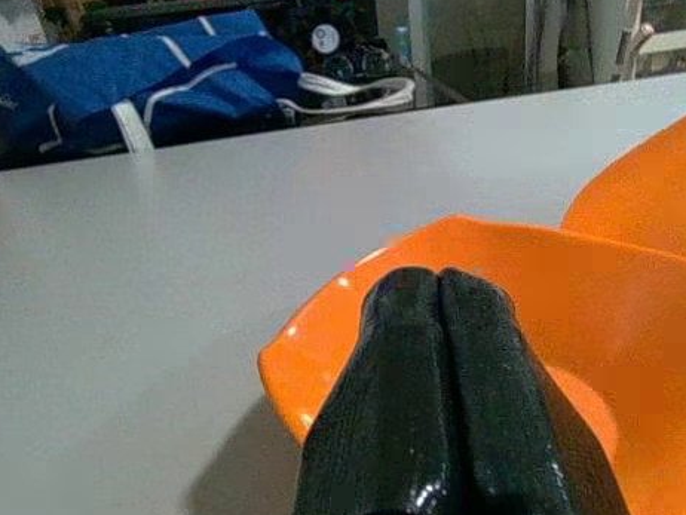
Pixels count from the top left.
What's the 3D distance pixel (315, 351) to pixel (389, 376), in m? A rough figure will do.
0.20

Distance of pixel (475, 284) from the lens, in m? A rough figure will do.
0.09

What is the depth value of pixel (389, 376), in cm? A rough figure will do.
7

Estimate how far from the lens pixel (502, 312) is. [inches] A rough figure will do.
3

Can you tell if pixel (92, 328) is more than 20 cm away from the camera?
yes

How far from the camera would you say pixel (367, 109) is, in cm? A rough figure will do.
81

